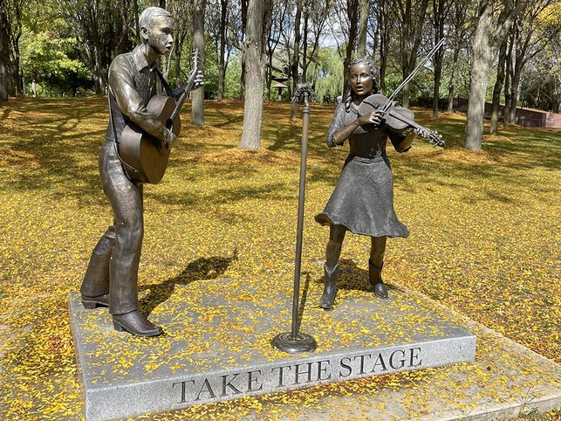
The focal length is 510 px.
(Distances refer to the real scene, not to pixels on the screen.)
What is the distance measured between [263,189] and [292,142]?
25.0ft

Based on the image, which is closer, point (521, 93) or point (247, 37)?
point (247, 37)

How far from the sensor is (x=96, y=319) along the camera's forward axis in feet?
14.3

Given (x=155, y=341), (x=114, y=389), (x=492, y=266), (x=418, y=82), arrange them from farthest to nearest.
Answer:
(x=418, y=82)
(x=492, y=266)
(x=155, y=341)
(x=114, y=389)

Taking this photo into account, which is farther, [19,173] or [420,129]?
[19,173]

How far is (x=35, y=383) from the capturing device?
3.77 metres

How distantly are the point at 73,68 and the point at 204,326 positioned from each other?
1850 inches

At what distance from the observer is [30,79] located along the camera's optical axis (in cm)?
5284

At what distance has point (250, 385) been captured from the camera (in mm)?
3640

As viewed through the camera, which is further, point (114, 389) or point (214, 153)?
point (214, 153)

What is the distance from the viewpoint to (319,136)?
21826 mm

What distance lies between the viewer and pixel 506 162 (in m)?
18.0

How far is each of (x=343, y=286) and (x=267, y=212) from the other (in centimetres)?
449

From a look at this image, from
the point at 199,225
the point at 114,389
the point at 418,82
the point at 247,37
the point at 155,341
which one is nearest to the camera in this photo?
the point at 114,389

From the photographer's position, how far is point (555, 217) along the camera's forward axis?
1042cm

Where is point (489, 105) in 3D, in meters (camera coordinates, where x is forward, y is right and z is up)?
(50.66, 20.45, 10.31)

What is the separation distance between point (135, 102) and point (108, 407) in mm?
2076

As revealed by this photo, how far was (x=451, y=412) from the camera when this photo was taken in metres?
3.51

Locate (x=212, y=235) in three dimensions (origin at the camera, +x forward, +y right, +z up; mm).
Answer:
(8248, -1093, -399)

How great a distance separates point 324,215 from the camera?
15.5ft

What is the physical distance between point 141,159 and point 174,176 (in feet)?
30.6

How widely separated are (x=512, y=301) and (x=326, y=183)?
7.41m

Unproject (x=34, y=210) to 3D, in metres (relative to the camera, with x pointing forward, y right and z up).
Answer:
(9.12, -4.38, -0.01)
